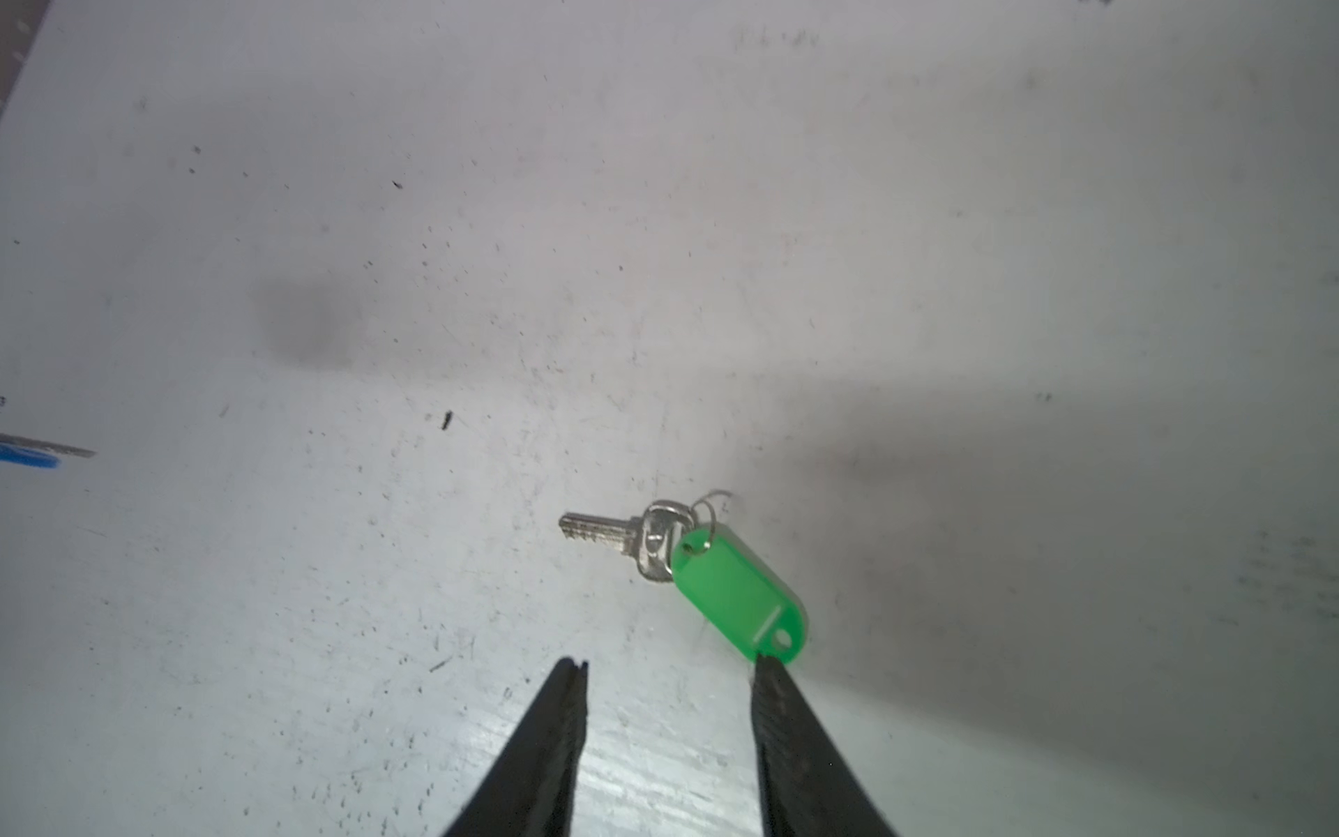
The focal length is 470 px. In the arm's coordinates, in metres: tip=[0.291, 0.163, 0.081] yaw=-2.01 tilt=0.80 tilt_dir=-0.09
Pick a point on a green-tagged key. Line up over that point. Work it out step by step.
Green-tagged key: at (727, 579)
Spot straight below the gripper: (727, 630)
Offset right in the image ≈ 0.001 m
Offset up in the image ≈ 0.015 m
Image right, in the arm's axes = (cos(yaw), sin(yaw)) = (cos(-2.01), sin(-2.01)) = (-0.425, -0.905)
Image up, in the arm's axes = (-sin(yaw), cos(yaw)) = (0.905, -0.425)
Move = offset right * image right + offset up * image up = 0.001 * (-0.425, -0.905) + 0.015 * (0.905, -0.425) = (0.013, -0.007) m
Target = tip + move = (0.291, 0.163) + (0.013, -0.007) = (0.304, 0.156) m
Distance to move = sqrt(0.013^2 + (-0.007)^2) = 0.015 m
Lined up already (within 0.02 m)? 0.015 < 0.02, so yes
